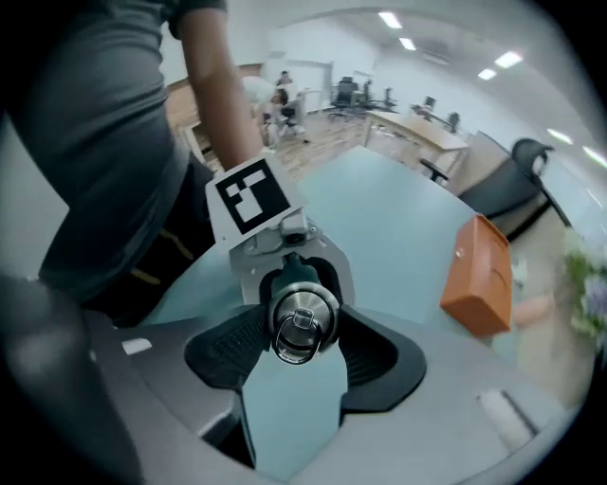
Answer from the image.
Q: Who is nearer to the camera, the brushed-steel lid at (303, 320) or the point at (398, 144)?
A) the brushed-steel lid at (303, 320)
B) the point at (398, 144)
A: A
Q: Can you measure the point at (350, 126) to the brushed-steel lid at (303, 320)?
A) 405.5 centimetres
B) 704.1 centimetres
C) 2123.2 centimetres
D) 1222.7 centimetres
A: A
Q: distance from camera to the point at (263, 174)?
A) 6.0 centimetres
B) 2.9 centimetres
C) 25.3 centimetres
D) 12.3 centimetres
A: D
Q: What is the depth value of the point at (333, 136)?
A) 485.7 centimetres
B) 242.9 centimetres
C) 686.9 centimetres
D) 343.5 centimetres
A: B
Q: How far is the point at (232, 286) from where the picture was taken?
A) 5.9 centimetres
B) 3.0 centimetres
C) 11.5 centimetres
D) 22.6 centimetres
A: D
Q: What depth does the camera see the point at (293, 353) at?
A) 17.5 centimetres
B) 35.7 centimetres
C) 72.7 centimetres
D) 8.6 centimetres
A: D
